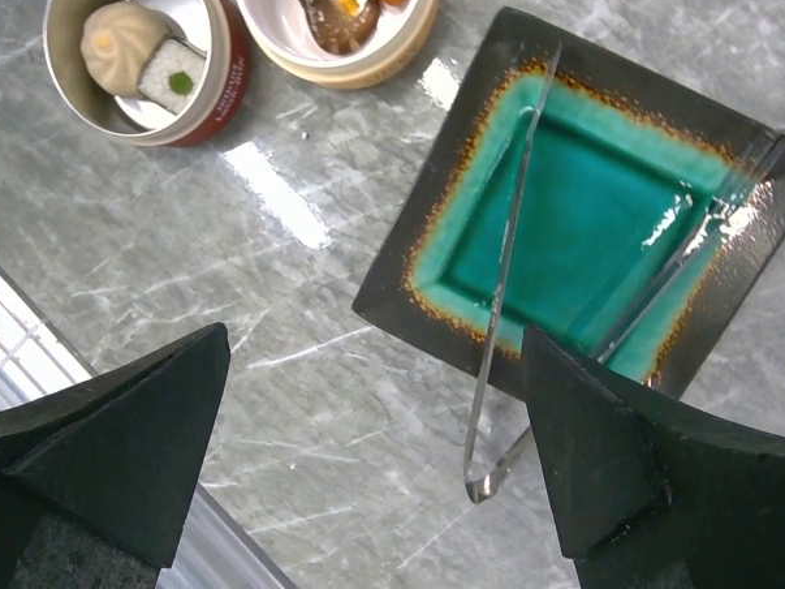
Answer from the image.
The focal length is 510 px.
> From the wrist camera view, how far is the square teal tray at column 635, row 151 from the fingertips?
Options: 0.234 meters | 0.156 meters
0.234 meters
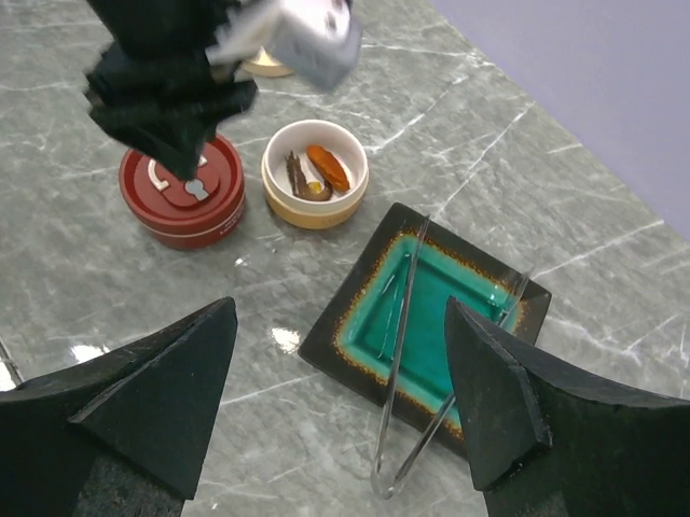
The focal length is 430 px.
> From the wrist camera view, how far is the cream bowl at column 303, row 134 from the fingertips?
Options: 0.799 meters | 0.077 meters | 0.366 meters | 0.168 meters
0.366 meters
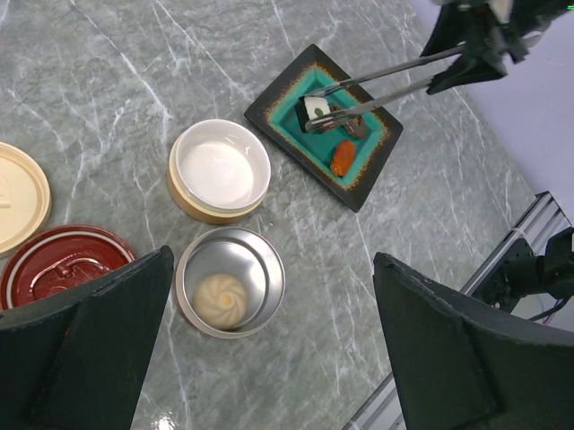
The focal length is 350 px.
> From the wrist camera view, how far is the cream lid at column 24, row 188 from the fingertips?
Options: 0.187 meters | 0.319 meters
0.319 meters
